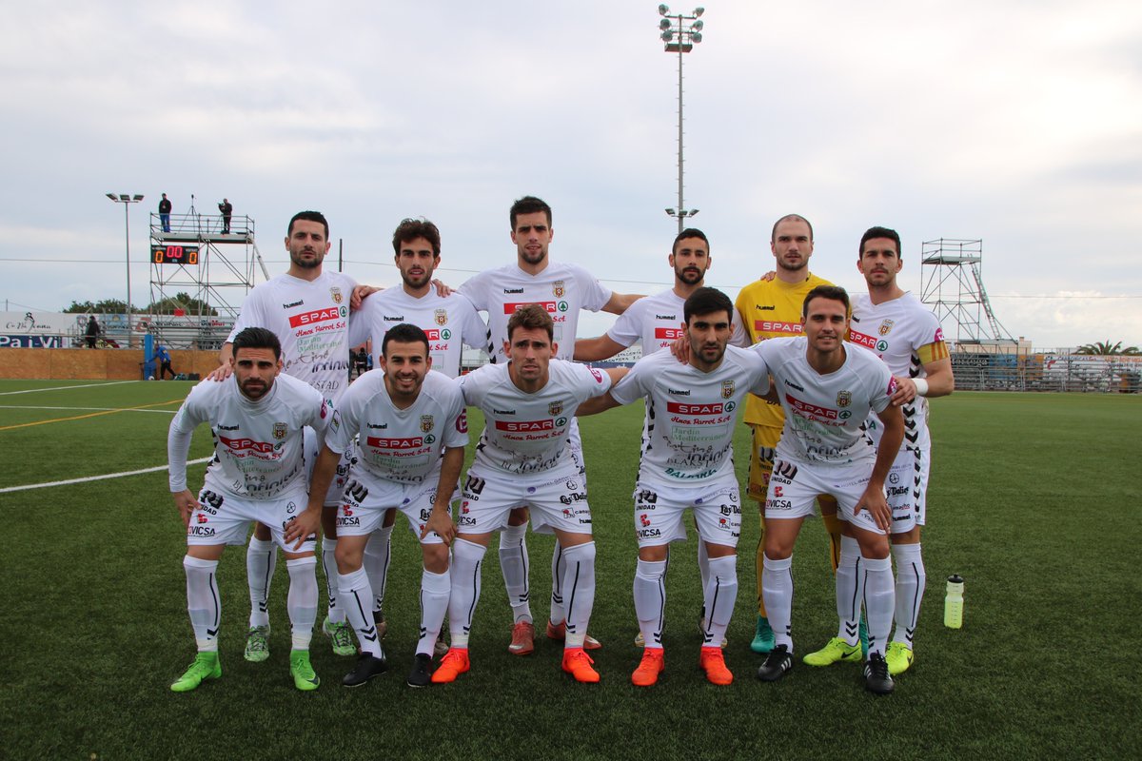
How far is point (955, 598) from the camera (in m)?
4.473
